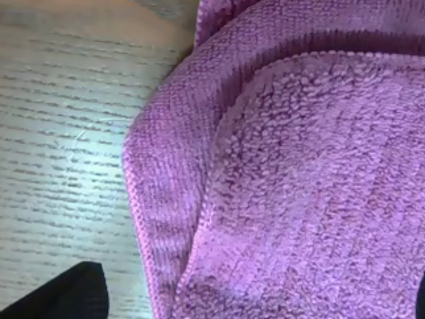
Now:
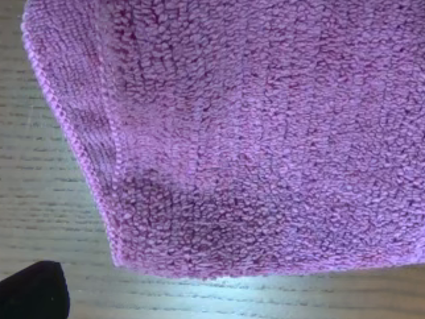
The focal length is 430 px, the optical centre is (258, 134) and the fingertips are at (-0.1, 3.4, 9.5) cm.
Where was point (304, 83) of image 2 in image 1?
[355, 216]
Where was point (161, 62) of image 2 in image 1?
[256, 205]
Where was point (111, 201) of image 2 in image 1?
[173, 303]
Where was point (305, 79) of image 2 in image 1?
[356, 213]
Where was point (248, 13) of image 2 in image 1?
[323, 163]
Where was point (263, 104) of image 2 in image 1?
[317, 229]
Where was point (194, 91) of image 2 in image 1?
[273, 225]
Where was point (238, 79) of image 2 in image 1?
[303, 211]
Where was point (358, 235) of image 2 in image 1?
out of view
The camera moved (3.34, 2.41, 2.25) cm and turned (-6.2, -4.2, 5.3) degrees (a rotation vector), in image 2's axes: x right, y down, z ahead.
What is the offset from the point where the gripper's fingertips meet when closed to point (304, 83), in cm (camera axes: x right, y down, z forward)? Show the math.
Match in image 1: (355, 216)
Lens distortion: small
Without the rotation = (355, 216) rotated by (6.2, 4.2, -5.3) degrees = (392, 159)
Disparity in x = 392 - 304 = 88 px
Pixels from centre = 392 - 258 = 134 px
Depth = (focal length · move right - pixels from centre · move ahead) / disparity = (430 · 3.34 - 134 · 2.25) / 88 = (1436.2 - 301.5) / 88 = 1134.7 / 88 = 12.9 cm
Right of the camera = (x - centre x) · depth / focal length = (304 - 258) · 12.9 / 430 = 1.4 cm
Down from the camera = (y - centre y) · depth / focal length = (83 - 134) · 12.9 / 430 = -1.5 cm
Offset = (right, down, depth) - fingertips = (1.4, -1.5, 12.9) - (-0.1, 3.4, 9.5) = (1.5, -4.9, 3.4) cm
If I closed now, would that point be between the fingertips? no
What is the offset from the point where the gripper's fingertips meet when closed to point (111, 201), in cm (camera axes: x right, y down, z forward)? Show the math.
Match in image 1: (173, 303)
Lens distortion: small
Without the rotation = (173, 303) rotated by (6.2, 4.2, -5.3) degrees = (221, 255)
Disparity in x = 221 - 111 = 110 px
Pixels from centre = 221 - 258 = -37 px
Depth = (focal length · move right - pixels from centre · move ahead) / disparity = (430 · 3.34 - (-37) · 2.25) / 110 = (1436.2 - (-83.25)) / 110 = 1519.45 / 110 = 13.8 cm
Right of the camera = (x - centre x) · depth / focal length = (111 - 258) · 13.8 / 430 = -4.7 cm
Down from the camera = (y - centre y) · depth / focal length = (201 - 134) · 13.8 / 430 = 2.2 cm
Offset = (right, down, depth) - fingertips = (-4.7, 2.2, 13.8) - (-0.1, 3.4, 9.5) = (-4.6, -1.2, 4.3) cm
If I closed now, would that point be between the fingertips? no
